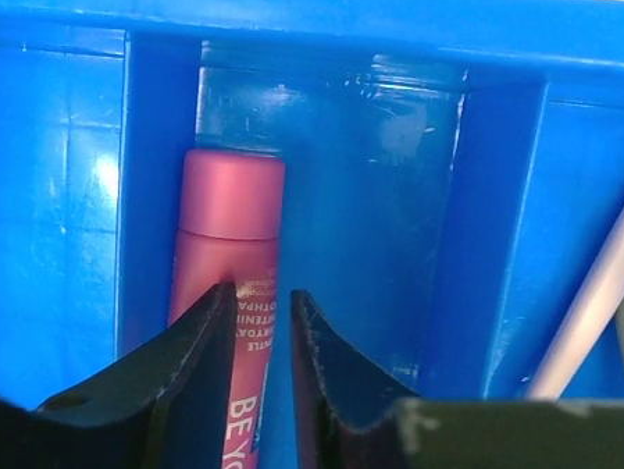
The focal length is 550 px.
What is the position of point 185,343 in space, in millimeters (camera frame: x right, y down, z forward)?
(-23, 20, 98)

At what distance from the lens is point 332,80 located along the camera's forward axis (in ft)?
0.534

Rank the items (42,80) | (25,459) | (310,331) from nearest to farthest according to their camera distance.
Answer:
1. (25,459)
2. (310,331)
3. (42,80)

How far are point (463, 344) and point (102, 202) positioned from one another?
0.387ft

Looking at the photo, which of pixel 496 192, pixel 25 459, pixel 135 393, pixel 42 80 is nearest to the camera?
pixel 25 459

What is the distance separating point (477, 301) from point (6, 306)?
0.153m

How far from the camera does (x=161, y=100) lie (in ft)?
0.448

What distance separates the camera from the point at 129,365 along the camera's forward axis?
88 millimetres

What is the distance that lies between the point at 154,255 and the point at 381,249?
2.82 inches

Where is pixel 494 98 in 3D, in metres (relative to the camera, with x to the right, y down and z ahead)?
(0.046, -0.034, 0.141)

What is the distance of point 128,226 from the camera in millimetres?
125

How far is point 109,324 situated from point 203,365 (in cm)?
10.7

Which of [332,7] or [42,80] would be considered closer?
[332,7]

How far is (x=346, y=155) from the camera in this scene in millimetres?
168

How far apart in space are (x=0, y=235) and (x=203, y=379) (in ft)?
0.421

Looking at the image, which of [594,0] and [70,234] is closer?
[594,0]

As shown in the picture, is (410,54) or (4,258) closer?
(410,54)

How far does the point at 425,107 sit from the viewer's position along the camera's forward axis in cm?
16.5

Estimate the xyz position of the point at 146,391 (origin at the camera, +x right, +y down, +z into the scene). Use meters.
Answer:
(-0.024, 0.022, 0.076)

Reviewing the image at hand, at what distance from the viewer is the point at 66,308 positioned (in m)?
0.181

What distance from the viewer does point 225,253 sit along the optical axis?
0.454 feet

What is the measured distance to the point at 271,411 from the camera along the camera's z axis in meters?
0.186

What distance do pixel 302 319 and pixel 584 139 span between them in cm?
10.5
